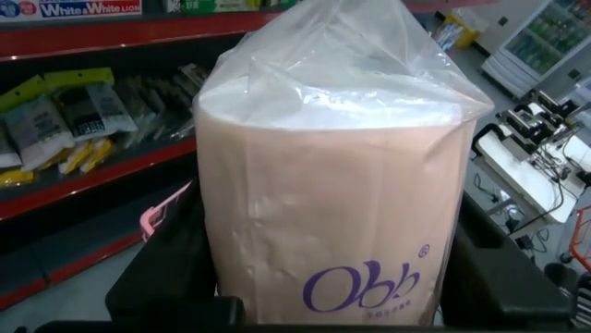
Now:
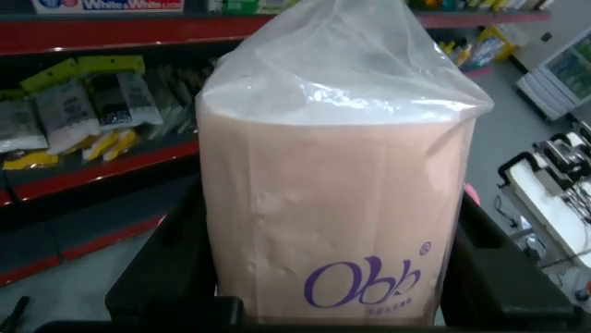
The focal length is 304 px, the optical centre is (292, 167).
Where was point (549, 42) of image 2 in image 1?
[506, 25]
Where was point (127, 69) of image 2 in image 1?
[96, 82]
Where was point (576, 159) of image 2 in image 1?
[537, 125]
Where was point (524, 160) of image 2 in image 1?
[491, 131]
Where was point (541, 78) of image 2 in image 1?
[503, 59]
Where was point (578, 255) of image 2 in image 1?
[549, 212]
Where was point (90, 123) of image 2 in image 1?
[63, 136]
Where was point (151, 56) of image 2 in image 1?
[118, 65]
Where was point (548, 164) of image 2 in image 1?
[512, 132]
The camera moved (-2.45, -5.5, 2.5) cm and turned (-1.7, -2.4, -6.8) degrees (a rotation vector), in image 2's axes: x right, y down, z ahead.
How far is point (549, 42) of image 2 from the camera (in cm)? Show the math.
Same point in image 1: (506, 25)
Lens distortion: small
With the camera's turn undone = (506, 25) rotated by (1.7, 2.4, 6.8) degrees = (546, 38)
Parallax in y = 38 - 42 = -4 px, too small to triangulate
Estimated depth ≈ 317.5 cm
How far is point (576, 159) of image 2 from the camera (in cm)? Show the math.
Same point in image 1: (537, 125)
Lens distortion: small
With the camera's turn undone = (537, 125) rotated by (1.7, 2.4, 6.8) degrees = (564, 145)
Parallax in y = 145 - 159 = -14 px
Pixels from centre = 145 - 167 = -22 px
Depth = (focal length · move down - pixels from centre · move ahead) / parallax = (304 · (-5.5) - (-22) · 2.5) / (-14) = (-1672 - (-55)) / (-14) = -1617 / (-14) = 115.5 cm
